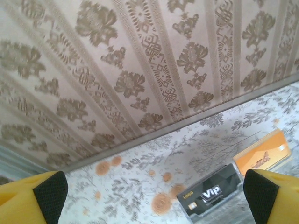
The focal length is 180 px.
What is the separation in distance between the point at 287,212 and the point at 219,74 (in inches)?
15.56

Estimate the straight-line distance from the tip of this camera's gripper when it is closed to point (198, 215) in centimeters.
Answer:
22.0

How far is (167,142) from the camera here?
17.98 inches

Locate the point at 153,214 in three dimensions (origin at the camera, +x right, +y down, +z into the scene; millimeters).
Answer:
(5, 205, 362)

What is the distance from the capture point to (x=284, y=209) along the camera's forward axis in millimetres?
65

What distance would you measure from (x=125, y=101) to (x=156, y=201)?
0.735 feet

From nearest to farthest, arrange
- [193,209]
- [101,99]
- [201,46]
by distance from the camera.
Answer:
[193,209], [201,46], [101,99]

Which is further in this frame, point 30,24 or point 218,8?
point 218,8

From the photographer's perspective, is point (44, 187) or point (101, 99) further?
point (101, 99)

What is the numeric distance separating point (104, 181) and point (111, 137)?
11.4 cm

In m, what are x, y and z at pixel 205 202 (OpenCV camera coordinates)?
(0.079, 0.132, 0.265)

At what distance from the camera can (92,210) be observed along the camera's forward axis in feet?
1.338

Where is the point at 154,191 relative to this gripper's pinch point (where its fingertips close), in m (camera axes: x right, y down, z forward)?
(0.006, 0.135, 0.296)

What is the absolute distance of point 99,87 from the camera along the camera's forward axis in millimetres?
377

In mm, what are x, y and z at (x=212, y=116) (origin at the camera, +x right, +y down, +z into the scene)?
(157, 9, 466)

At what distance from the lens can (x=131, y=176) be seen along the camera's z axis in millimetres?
430

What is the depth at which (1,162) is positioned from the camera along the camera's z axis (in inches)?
16.65

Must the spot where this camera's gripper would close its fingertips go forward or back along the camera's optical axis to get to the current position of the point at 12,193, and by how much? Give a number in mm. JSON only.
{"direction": "back", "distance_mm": 24}

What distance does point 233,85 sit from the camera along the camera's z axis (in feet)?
1.500

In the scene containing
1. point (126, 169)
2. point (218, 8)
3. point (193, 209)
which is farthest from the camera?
point (126, 169)

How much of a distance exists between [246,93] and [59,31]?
456 mm

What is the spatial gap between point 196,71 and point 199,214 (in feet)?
0.912

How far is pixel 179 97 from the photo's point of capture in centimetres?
44.6

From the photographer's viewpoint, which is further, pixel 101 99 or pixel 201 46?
pixel 101 99

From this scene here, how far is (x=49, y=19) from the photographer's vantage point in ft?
0.896

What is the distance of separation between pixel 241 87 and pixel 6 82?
1.694 feet

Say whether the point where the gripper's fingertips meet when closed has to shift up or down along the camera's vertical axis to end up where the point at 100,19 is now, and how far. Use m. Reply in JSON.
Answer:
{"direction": "up", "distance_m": 0.182}
